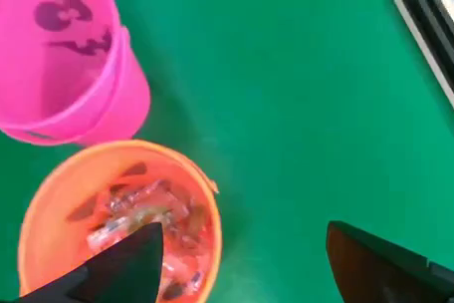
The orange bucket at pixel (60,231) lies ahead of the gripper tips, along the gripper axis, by 5.3 inches.
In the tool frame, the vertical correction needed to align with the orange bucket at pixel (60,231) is 3.0 inches down.
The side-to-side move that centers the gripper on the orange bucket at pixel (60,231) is 5.5 inches to the left.
